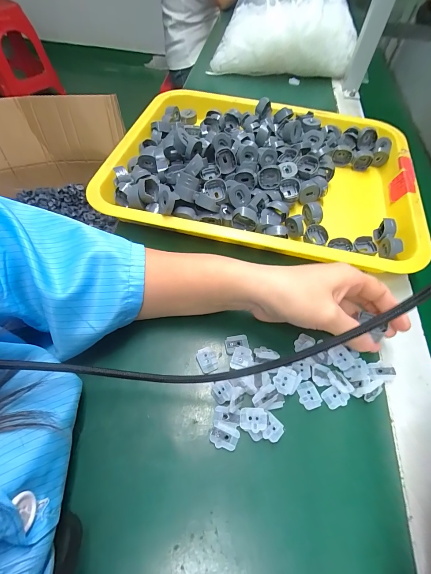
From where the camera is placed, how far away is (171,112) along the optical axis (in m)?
0.434

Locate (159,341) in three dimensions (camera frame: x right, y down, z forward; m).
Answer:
(-0.054, 0.053, 0.260)

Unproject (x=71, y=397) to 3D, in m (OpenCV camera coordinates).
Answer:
(-0.105, 0.081, 0.196)

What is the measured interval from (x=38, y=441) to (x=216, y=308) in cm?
15.0

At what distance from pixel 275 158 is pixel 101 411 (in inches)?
13.49

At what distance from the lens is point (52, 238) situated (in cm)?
22.9

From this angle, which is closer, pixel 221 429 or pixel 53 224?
pixel 221 429

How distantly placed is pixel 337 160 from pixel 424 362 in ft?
0.981

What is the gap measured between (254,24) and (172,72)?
2.338 ft

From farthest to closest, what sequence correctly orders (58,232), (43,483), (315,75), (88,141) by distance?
(88,141), (315,75), (58,232), (43,483)

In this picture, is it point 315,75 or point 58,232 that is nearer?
point 58,232

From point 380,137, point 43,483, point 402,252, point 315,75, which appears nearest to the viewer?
point 43,483

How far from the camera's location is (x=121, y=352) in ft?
0.798

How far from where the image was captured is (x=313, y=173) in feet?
1.131

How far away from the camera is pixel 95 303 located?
0.214 m

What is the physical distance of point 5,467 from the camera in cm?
14.3

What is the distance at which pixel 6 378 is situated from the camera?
0.180 m

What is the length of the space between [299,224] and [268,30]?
426mm

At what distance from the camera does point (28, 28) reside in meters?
1.943

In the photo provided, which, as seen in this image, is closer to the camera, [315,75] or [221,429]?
[221,429]

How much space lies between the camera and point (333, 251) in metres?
0.271

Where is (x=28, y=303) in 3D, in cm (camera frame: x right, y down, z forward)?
(-14.9, 1.4, 21.7)

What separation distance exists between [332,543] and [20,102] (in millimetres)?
1318
